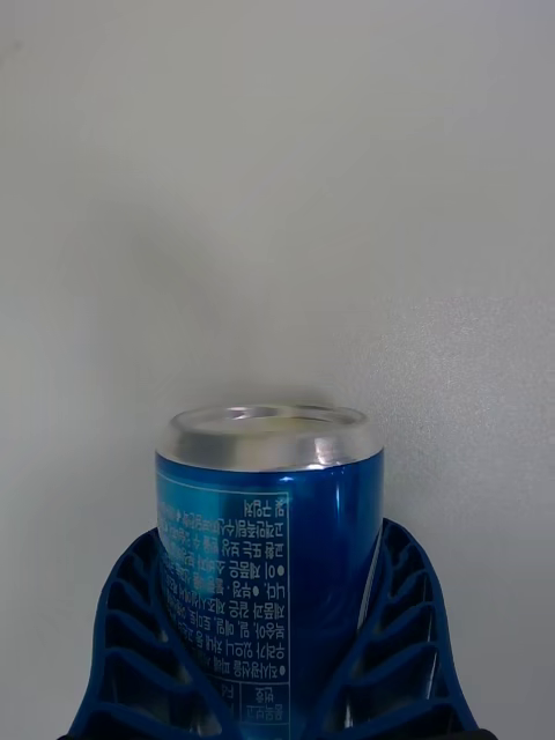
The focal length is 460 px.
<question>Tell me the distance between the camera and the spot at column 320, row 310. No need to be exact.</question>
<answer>About 14 centimetres.</answer>
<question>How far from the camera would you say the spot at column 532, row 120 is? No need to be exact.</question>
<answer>About 13 centimetres.</answer>
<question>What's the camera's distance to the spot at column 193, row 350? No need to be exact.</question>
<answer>About 15 centimetres.</answer>
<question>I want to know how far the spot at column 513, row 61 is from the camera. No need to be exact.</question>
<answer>About 14 centimetres.</answer>
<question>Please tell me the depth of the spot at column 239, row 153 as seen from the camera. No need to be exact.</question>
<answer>About 15 centimetres.</answer>
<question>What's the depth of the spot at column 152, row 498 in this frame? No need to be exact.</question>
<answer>About 15 centimetres.</answer>
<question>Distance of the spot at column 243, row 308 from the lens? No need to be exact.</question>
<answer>About 15 centimetres.</answer>
